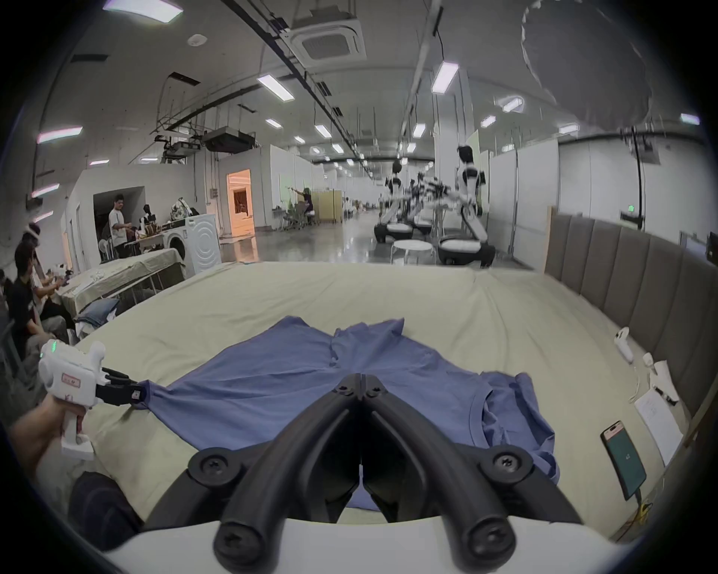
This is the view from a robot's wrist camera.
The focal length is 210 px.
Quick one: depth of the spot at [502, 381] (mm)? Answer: around 297 mm
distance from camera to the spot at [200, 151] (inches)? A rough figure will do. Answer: around 203 in
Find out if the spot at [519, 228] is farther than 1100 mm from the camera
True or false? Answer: true
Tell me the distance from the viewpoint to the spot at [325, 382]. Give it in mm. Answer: around 347 mm
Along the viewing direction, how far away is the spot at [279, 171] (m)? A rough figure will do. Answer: around 6.69 m
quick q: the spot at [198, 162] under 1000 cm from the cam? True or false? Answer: true
